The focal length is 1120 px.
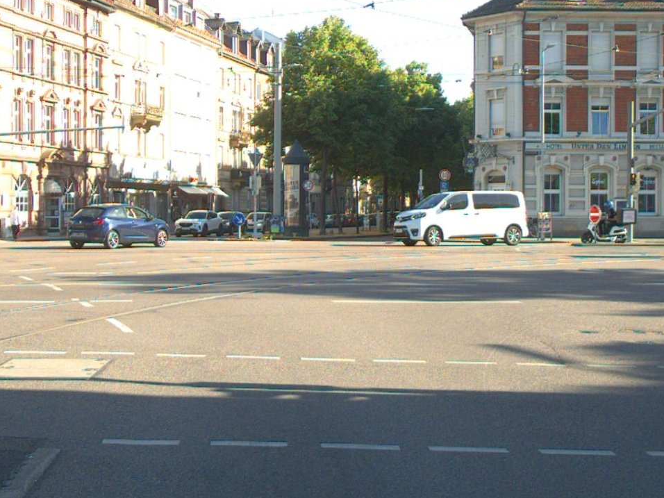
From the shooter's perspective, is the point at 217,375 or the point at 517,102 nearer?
the point at 217,375

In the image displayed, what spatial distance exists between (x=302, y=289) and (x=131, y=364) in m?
8.89

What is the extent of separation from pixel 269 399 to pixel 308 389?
19.7 inches

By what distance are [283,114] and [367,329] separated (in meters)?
56.8

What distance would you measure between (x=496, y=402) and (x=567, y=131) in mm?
51111

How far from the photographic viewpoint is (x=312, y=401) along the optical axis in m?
8.57

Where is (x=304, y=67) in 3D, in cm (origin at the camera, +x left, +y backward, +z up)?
(168, -6747, 1048)

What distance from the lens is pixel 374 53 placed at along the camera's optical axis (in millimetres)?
69466

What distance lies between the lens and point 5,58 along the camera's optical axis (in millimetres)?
62203

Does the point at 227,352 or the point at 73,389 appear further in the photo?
the point at 227,352

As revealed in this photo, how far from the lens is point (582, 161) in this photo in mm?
58330

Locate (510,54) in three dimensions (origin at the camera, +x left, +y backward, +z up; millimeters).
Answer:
(-9236, -58374, 9646)

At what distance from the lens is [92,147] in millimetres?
73131

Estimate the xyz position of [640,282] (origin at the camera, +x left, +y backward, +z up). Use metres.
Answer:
(-5.79, -21.39, -0.59)

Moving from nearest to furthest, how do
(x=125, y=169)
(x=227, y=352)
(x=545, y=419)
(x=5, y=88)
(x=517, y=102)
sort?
(x=545, y=419)
(x=227, y=352)
(x=517, y=102)
(x=5, y=88)
(x=125, y=169)

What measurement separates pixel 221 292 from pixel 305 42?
5354cm

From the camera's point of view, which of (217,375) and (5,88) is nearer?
(217,375)

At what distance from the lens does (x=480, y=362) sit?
10.9 metres

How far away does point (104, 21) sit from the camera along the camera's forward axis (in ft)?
245

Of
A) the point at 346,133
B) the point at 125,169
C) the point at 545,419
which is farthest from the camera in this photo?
the point at 125,169

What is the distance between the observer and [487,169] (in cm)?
5958

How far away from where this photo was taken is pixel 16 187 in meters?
64.0

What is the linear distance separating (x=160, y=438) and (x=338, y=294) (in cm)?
1081
